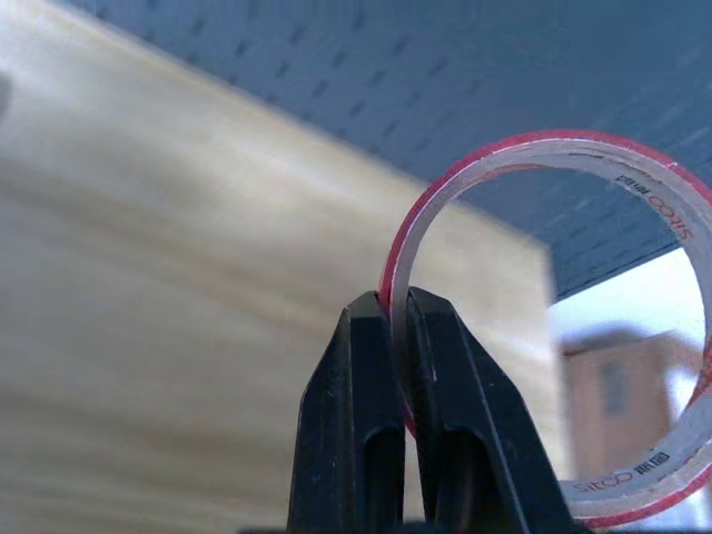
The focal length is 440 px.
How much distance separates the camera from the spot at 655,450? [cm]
About 9.3cm.
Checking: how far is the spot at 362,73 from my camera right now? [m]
It's 0.245m away.
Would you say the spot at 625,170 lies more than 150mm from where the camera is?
no
